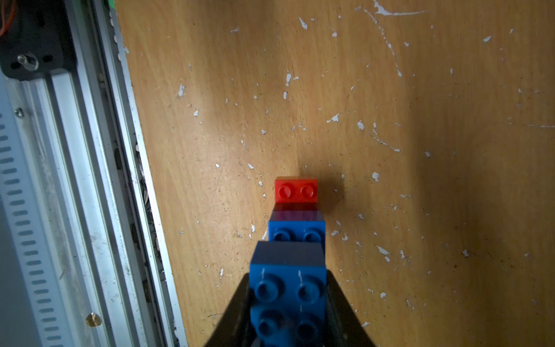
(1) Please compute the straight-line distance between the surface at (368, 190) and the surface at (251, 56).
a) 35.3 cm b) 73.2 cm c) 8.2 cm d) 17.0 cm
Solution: d
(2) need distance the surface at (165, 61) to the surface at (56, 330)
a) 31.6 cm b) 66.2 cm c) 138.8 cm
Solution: a
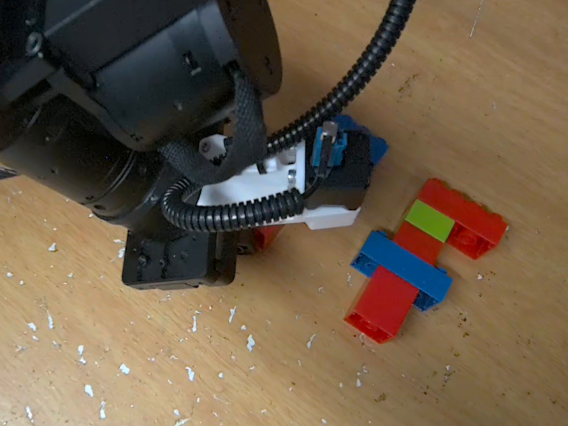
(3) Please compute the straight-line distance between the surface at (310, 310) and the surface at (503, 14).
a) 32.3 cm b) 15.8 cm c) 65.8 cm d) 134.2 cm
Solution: a
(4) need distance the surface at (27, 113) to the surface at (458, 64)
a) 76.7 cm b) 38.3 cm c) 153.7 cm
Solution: b
